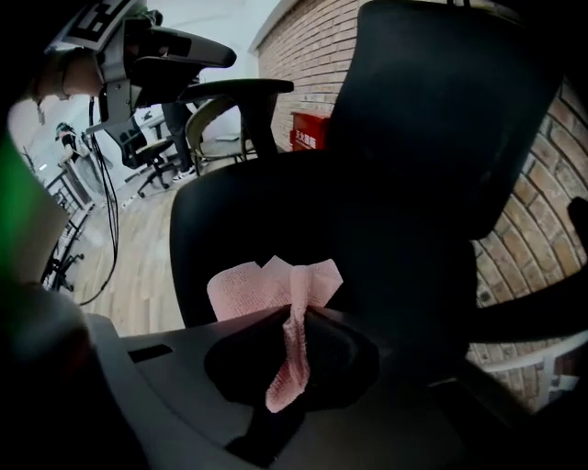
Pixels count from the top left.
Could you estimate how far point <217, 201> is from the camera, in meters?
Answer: The estimated depth of point <217, 201> from the camera is 0.214 m.
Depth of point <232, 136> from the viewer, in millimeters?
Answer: The range from the camera to point <232, 136> is 724 mm.
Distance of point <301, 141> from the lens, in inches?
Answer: Along the camera's viewing axis, point <301, 141> is 23.9 in out.
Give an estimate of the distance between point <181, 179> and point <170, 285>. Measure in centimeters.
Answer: The straight-line distance between point <181, 179> and point <170, 285> is 118.9 cm.
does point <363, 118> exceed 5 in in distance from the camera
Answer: Yes.
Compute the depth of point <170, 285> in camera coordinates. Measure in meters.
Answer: Point <170, 285> is at a depth of 0.521 m.
